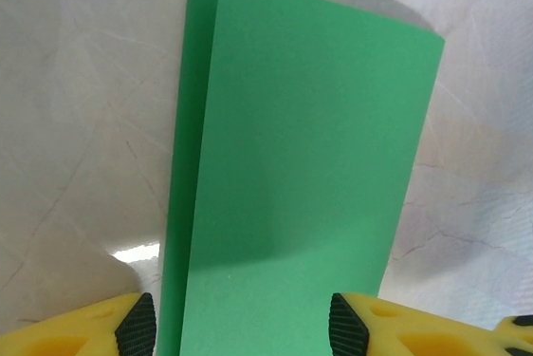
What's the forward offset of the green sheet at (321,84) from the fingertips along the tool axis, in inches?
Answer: 1.4 in
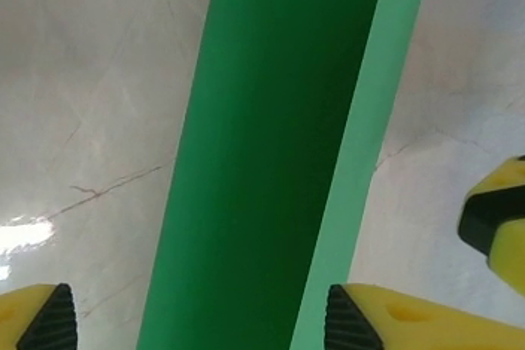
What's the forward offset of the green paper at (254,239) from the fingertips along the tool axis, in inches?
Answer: 2.7 in
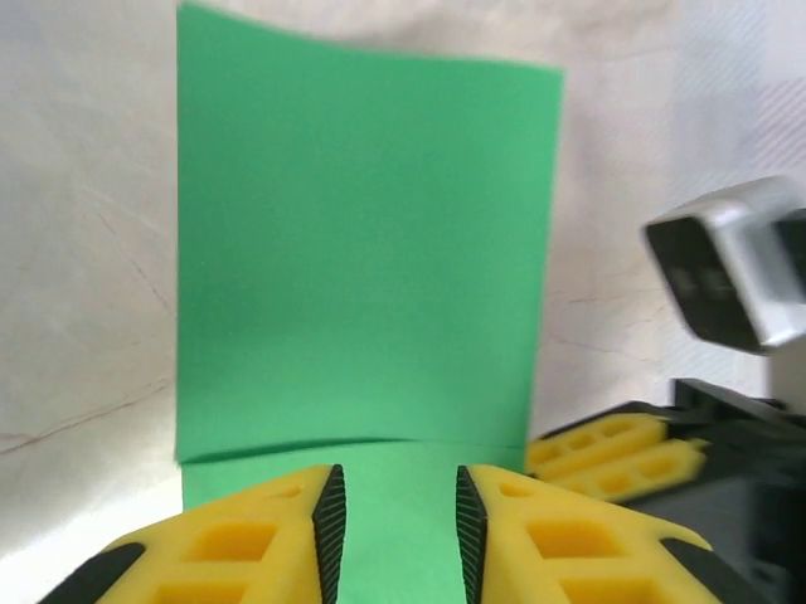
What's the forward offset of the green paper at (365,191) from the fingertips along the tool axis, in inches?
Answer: 2.6 in
